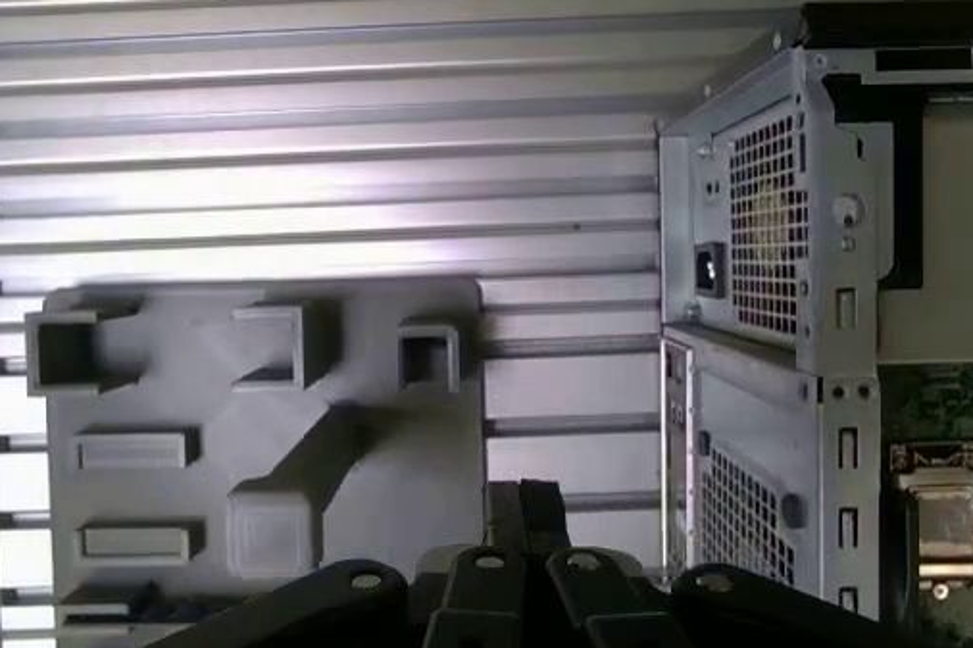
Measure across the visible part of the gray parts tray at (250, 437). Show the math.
True span: about 21.6 cm
Edge pixels: (51, 465), (480, 410)
Span in the image = sqrt((480 - 51)^2 + (465 - 410)^2) = 433 px
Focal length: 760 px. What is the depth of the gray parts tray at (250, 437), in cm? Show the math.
Distance from the camera = focal length * true span / span in the image = 760 * 21.6 / 433 = 37.9 cm
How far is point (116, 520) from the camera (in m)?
0.38
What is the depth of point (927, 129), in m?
0.22
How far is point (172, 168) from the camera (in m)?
0.38
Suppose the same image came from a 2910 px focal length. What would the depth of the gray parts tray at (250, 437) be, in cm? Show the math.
Distance from the camera = focal length * true span / span in the image = 2910 * 21.6 / 433 = 145.2 cm
